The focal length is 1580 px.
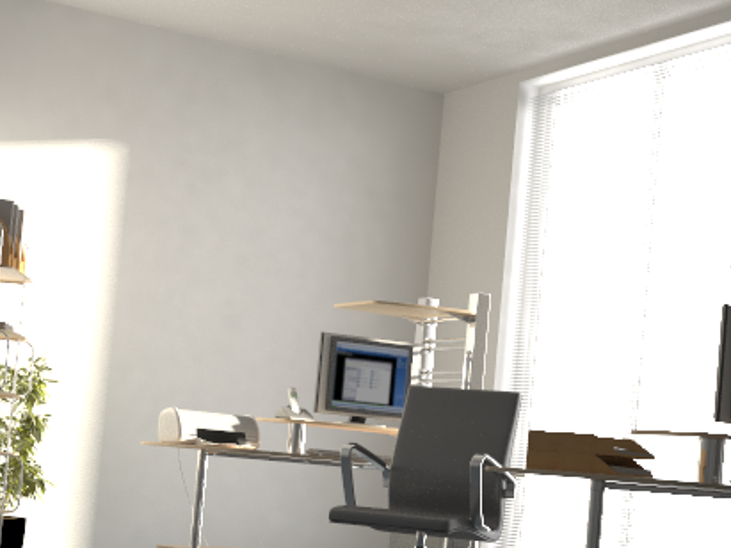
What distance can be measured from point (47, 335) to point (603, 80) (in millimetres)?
3244

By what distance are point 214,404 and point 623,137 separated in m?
2.67

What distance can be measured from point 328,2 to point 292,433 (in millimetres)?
2248

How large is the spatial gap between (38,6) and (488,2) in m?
2.40

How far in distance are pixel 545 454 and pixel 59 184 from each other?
4504 mm

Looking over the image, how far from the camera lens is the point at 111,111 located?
28.2 ft

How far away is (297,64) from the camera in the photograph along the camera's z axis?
361 inches

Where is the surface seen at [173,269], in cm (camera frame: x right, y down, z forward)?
(-105, -2, 872)

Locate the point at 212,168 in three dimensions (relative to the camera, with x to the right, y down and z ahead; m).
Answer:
(-0.85, -0.58, 8.87)

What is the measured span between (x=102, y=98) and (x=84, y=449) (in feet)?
6.14

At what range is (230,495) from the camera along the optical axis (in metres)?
8.79

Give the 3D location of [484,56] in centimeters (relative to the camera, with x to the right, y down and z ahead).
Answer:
(65, -118, 872)

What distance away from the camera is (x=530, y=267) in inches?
348

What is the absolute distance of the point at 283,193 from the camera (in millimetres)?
9079

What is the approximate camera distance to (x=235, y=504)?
28.9 ft

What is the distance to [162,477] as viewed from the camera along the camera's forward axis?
28.2ft

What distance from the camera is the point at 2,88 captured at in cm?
833

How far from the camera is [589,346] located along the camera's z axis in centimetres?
814
